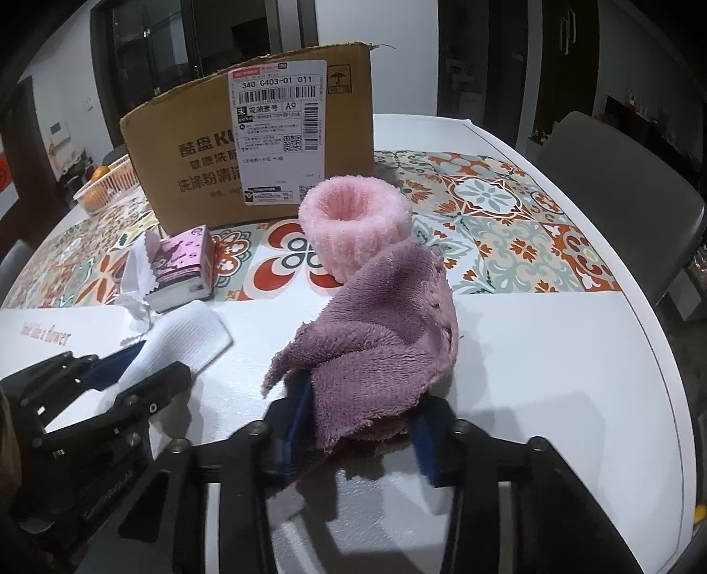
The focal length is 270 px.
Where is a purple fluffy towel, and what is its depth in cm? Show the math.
Position in the image: (384, 341)
Opposite edges: (315, 411), (446, 279)
Span in pixels = √((446 − 315)² + (411 − 279)²) = 186 px
Real span ≈ 7.2 cm
Distance from the camera = focal length × real span / span in pixels = 270 × 7.2 / 186 = 10.5 cm
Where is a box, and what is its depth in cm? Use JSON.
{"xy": [182, 128], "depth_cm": 15.3}
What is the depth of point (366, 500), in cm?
9.8
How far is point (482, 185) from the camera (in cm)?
27.4
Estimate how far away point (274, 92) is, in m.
0.145
